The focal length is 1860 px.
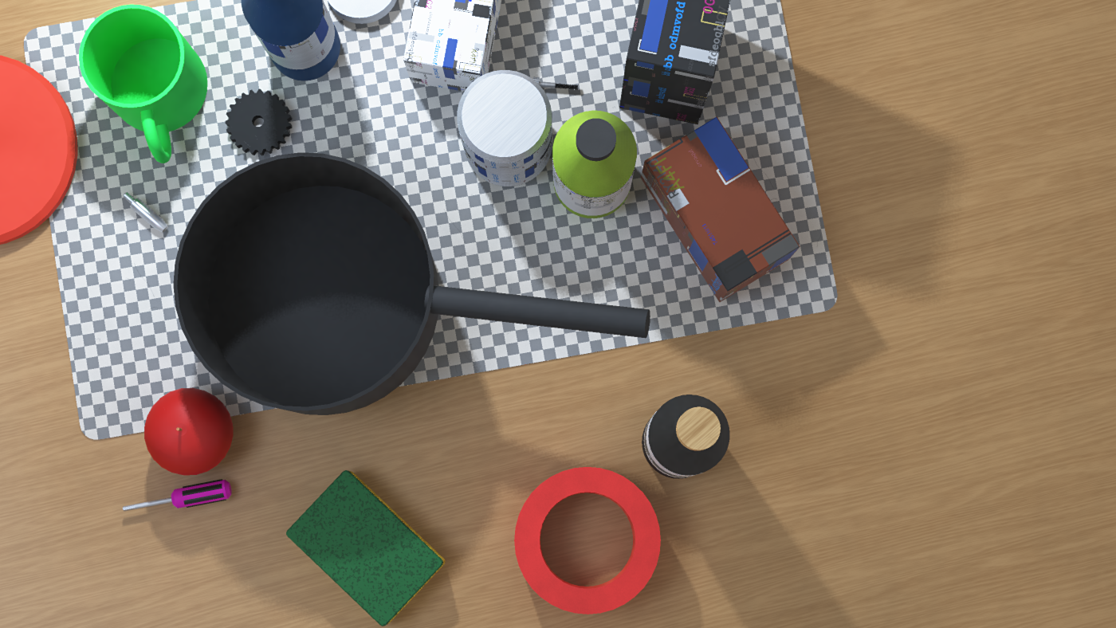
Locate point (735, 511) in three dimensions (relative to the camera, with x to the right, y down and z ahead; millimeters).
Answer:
(145, 161, 1519)

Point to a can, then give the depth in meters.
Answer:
(505,127), 1.441 meters

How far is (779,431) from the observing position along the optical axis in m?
1.53

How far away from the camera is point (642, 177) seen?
153.8 cm

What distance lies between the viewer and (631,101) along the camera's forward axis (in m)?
1.52

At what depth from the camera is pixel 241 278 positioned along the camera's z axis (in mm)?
1535

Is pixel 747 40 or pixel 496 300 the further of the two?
pixel 747 40

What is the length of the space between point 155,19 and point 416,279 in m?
0.30

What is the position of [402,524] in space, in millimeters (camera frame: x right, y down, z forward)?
(-125, 169, 1484)

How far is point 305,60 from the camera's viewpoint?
58.90 inches

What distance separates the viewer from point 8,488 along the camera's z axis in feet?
4.99

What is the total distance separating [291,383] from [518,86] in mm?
312

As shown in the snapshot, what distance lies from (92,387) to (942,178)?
2.381 ft

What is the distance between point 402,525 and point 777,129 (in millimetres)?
452

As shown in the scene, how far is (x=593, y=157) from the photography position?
4.515ft

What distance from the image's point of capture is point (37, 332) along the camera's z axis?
5.039ft
